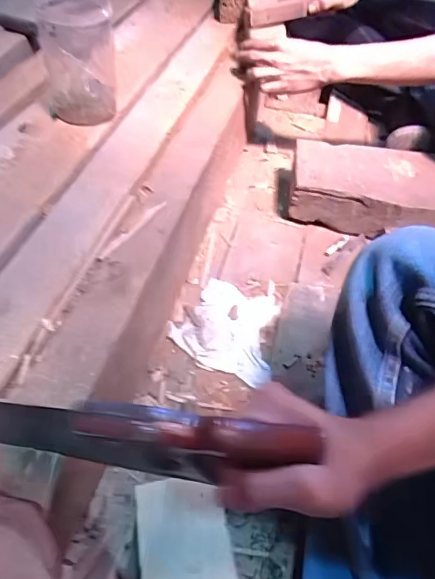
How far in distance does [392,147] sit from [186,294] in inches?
17.31

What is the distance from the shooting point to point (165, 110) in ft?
2.395

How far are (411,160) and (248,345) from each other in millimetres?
426

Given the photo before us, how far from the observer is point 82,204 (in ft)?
1.852

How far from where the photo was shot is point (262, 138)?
3.049ft

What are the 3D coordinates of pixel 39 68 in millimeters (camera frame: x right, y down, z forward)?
(-296, -367, 751)

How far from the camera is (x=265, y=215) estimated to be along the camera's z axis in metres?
0.755

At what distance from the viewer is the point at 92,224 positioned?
1.769 ft

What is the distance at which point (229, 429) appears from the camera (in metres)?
0.271

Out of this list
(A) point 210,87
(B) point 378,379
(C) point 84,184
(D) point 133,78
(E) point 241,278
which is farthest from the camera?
(D) point 133,78

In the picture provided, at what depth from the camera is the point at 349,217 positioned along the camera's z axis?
2.346 feet

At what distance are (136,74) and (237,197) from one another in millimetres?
346

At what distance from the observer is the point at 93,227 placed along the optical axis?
1.756 feet

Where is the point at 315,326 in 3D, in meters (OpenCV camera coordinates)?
(0.130, 0.049, 0.608)

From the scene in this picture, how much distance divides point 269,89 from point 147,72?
294 mm

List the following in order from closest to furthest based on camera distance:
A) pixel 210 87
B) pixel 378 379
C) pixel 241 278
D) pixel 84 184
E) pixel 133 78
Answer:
pixel 378 379 → pixel 84 184 → pixel 241 278 → pixel 210 87 → pixel 133 78

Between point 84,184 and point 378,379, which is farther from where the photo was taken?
point 84,184

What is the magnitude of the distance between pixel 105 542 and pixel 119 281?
0.254 metres

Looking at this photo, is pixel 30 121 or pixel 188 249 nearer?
pixel 188 249

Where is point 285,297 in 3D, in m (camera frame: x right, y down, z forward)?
(0.094, 0.011, 0.634)

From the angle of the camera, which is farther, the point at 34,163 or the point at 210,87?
the point at 210,87

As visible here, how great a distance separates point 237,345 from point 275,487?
1.100 ft

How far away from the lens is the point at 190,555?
0.410 meters
